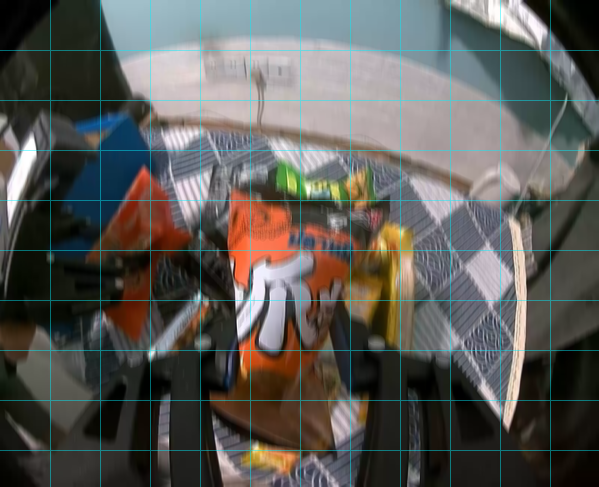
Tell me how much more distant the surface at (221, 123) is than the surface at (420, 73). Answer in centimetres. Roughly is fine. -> Roughly 43 centimetres
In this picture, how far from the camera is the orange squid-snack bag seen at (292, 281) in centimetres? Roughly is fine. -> Roughly 9 centimetres
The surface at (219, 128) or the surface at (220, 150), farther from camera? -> The surface at (219, 128)
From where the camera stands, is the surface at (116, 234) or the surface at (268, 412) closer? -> The surface at (268, 412)
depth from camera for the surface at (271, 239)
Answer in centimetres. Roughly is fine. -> Roughly 10 centimetres
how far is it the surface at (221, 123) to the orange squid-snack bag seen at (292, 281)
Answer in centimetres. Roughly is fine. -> Roughly 102 centimetres
